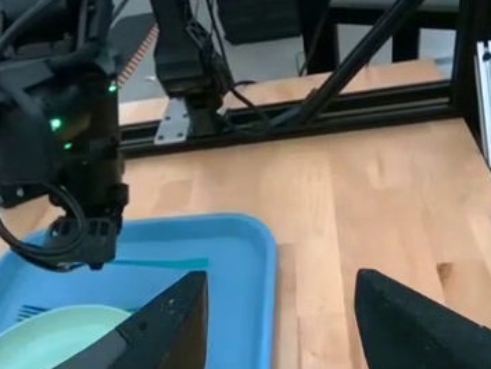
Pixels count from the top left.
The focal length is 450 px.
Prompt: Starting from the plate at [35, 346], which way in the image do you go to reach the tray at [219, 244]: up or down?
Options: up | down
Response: up

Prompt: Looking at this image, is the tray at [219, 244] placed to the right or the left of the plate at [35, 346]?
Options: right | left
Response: right

